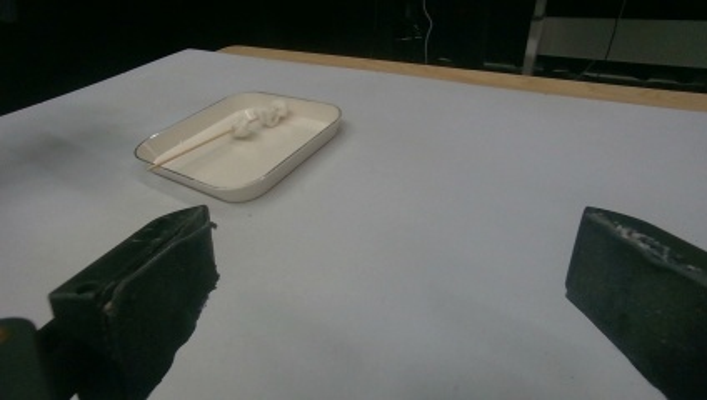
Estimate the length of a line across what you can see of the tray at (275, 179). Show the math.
Physical span ≈ 15.9 cm
Edges: (174, 181), (329, 103)
Span in pixels = √((329 − 174)² + (181 − 103)²) = 174 px
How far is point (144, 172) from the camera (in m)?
0.326
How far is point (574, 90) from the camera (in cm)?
40.5
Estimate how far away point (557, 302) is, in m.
0.183
